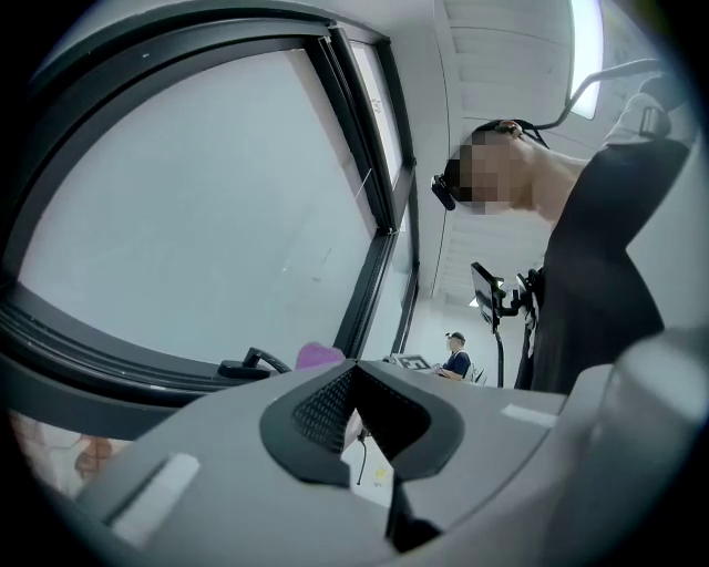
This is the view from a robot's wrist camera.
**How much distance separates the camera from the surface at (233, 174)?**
0.231 m

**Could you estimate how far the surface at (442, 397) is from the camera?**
0.061 m

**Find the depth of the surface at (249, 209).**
0.283 m

